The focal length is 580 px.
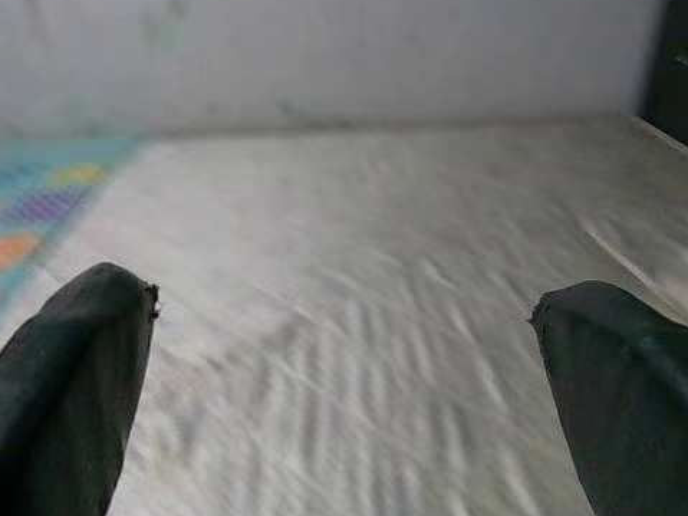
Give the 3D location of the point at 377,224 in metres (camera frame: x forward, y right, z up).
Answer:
(1.020, 0.055, 0.056)

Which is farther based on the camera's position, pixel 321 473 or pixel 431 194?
pixel 431 194

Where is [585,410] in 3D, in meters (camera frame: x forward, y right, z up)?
(0.091, 0.037, -0.023)

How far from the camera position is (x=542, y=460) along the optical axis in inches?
23.17

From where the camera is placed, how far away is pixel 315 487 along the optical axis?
0.557 meters

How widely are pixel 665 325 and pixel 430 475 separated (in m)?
0.532

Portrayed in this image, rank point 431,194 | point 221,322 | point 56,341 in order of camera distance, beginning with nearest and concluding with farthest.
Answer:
point 56,341 → point 221,322 → point 431,194

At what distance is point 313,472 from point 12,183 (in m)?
1.022

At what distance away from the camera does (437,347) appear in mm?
737

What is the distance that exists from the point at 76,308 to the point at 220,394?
2.042ft

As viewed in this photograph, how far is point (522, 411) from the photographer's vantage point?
644 millimetres

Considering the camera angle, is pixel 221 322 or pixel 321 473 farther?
pixel 221 322

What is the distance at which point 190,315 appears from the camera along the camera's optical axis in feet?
2.646

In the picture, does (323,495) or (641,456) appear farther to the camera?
(323,495)

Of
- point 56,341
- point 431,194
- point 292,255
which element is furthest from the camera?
point 431,194

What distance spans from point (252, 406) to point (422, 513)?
0.223 m

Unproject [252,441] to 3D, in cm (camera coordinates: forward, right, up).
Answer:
(60.7, -9.7, -19.4)

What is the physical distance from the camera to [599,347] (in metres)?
0.086

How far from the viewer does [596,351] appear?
87 mm

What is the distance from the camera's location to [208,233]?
101.2 cm

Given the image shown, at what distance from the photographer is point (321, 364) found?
712 mm

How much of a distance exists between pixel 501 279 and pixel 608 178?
43.9cm

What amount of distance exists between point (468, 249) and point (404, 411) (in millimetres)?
372
